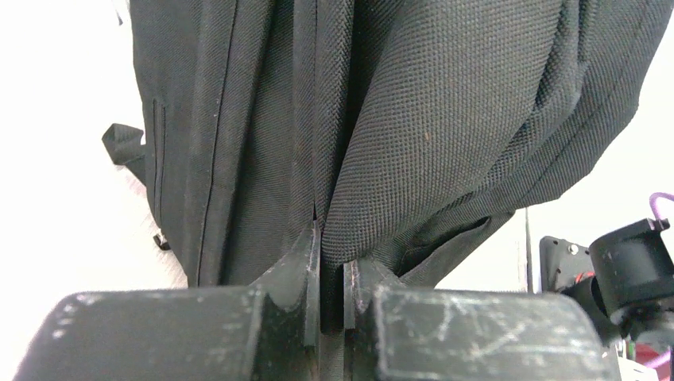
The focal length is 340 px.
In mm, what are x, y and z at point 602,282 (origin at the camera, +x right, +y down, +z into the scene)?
(233, 80, 299)

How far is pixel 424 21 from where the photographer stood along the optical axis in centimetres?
8.3

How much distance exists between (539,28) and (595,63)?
0.107 ft

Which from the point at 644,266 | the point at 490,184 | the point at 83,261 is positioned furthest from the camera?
the point at 83,261

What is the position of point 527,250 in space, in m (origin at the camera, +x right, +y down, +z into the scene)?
(0.238, 0.074, 0.426)

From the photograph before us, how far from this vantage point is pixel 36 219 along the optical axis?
0.365 meters

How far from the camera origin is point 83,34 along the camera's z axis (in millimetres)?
548

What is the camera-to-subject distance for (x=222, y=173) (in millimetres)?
180

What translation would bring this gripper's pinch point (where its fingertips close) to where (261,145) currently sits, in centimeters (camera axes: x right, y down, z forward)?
(-3.3, -4.0, 1.5)

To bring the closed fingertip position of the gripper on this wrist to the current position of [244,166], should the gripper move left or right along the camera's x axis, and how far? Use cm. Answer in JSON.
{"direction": "left", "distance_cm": 4.4}

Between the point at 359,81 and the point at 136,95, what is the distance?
1.632 feet

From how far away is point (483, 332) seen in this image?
0.102ft

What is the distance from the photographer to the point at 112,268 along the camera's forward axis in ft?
1.135

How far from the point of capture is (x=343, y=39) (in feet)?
0.311

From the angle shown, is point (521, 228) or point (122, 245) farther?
point (521, 228)

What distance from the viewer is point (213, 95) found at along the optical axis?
0.541ft

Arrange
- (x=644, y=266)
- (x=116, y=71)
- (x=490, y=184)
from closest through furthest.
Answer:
(x=490, y=184), (x=644, y=266), (x=116, y=71)

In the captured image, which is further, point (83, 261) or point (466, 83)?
point (83, 261)

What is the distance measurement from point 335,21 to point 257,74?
0.065 meters

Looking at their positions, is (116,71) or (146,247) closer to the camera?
(146,247)

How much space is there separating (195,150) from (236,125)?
41 millimetres

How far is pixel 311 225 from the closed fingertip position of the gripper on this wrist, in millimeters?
25

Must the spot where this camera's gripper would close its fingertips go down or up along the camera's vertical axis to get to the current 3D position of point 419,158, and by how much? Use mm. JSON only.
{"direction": "up", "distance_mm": 27}

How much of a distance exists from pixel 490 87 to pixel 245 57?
0.340 ft

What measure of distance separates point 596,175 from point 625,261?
297 millimetres

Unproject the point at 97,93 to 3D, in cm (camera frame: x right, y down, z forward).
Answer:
(-34.1, -14.0, 48.3)

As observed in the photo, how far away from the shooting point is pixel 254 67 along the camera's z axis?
0.147 m
